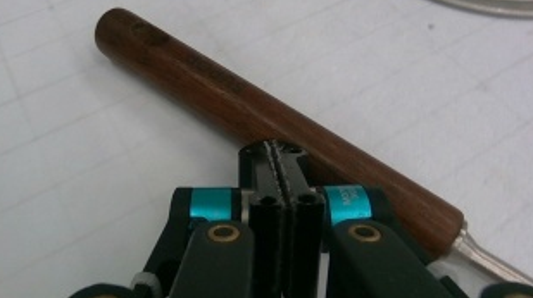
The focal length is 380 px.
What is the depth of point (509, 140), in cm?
12.1
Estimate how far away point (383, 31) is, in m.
0.144
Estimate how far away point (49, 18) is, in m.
0.148
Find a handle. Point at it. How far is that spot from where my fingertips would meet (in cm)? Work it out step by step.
Where the fingertips would meet: at (260, 181), depth ≈ 11.2 cm
Handle: at (211, 83), depth ≈ 11.6 cm
Forward = object depth − fingertip depth = 11.6 − 11.2 = 0.4 cm
Right of the fingertips ≈ -1.5 cm
Down from the fingertips ≈ -3.0 cm
Straight-line distance = √(forward² + right² + down²) = √(0.4² + (-1.5)² + (-3.0)²) = 3.4 cm
